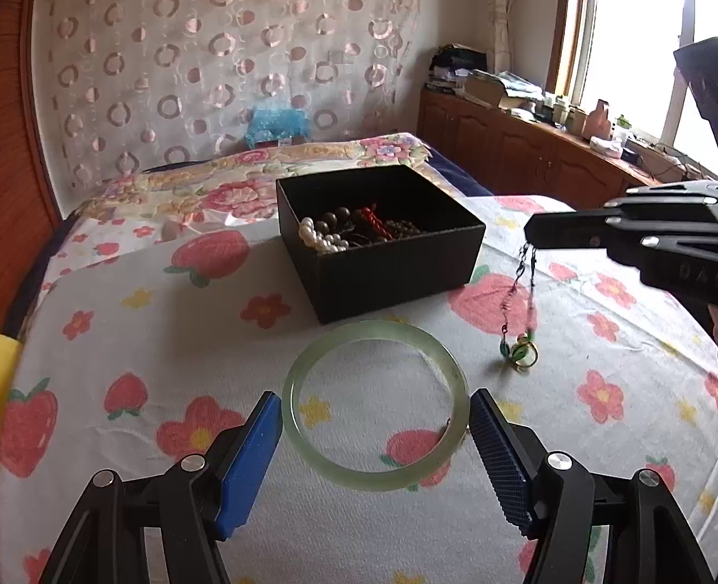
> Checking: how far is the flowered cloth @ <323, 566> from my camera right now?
About 11.1 cm
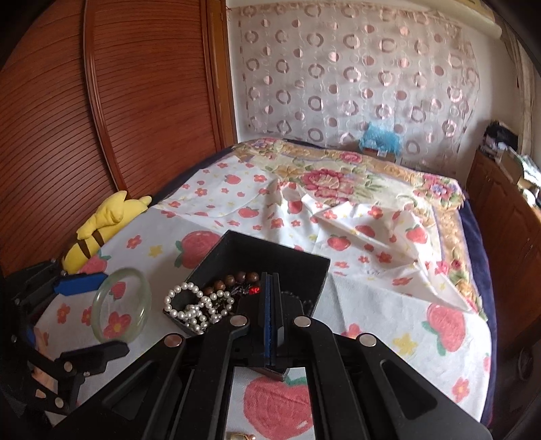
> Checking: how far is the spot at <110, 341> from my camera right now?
About 8.9 cm
